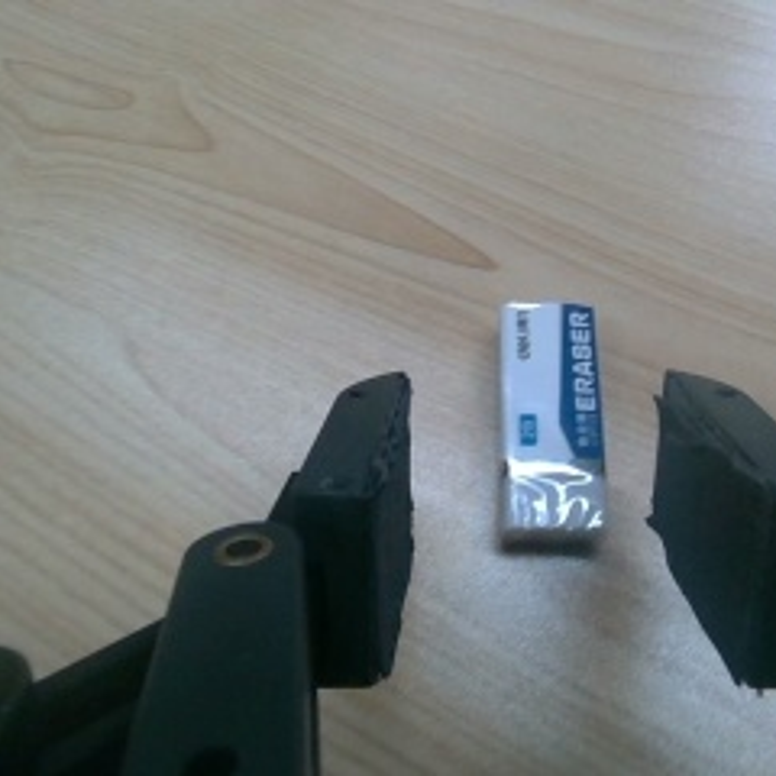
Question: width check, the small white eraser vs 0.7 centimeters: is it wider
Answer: yes

